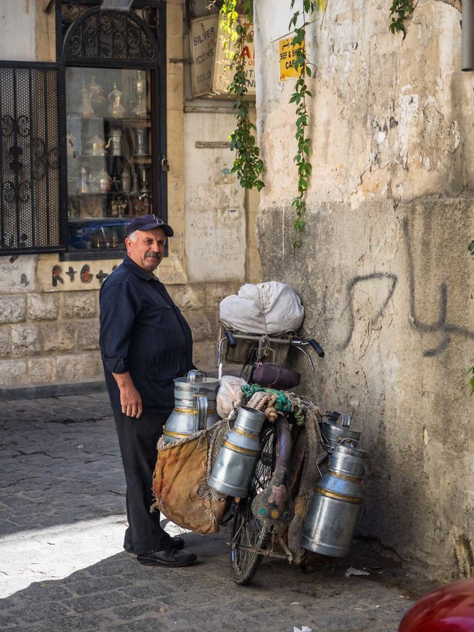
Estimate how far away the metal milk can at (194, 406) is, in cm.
539.5
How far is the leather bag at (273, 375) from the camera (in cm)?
576.2
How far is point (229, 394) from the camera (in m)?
5.367
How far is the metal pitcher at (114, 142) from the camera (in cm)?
1152.3
